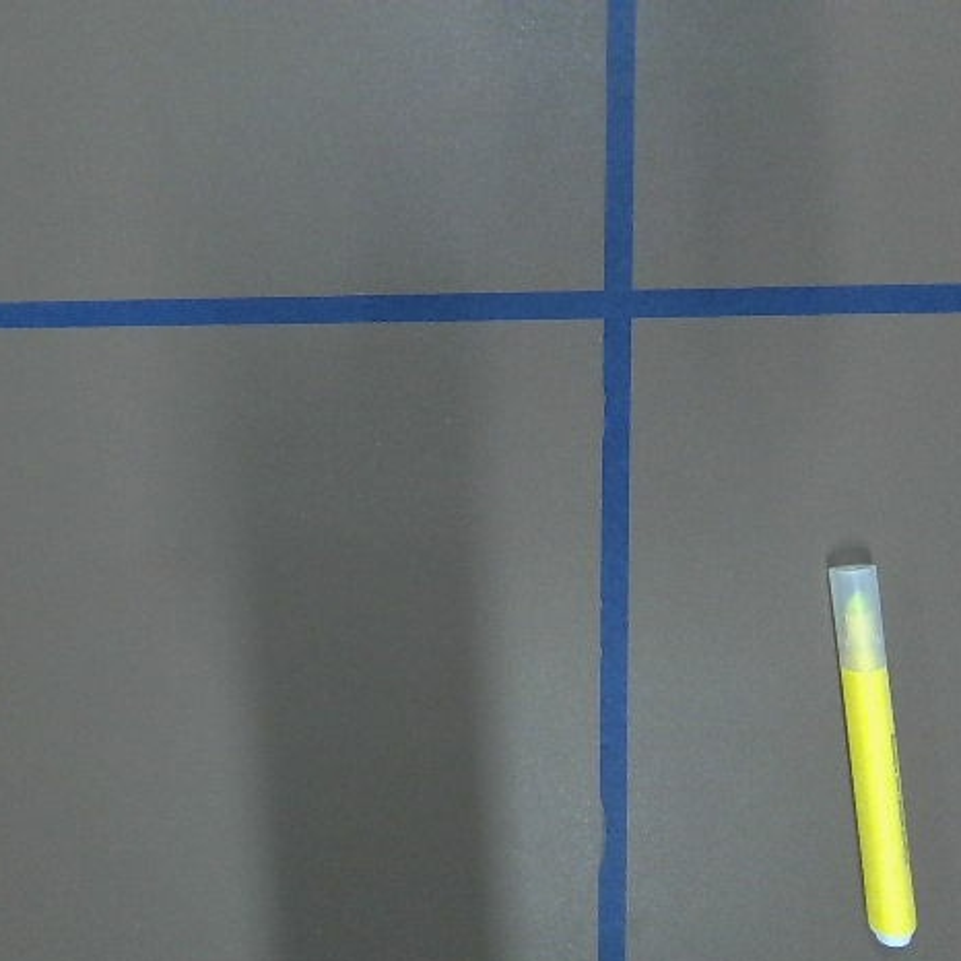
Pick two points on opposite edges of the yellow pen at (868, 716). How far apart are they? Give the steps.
Actual span ≈ 13.4 cm
Edges: (851, 565), (895, 946)
Apparent span = √((895 − 851)² + (946 − 565)²) = 384 px
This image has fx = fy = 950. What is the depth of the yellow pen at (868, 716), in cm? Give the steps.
Depth = focal length × actual span / apparent span = 950 × 13.4 / 384 = 33.2 cm
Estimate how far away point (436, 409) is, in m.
0.35
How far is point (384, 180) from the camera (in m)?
0.35
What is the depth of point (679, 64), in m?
0.34
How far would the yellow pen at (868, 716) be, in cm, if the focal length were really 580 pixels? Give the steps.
Depth = focal length × actual span / apparent span = 580 × 13.4 / 384 = 20.2 cm
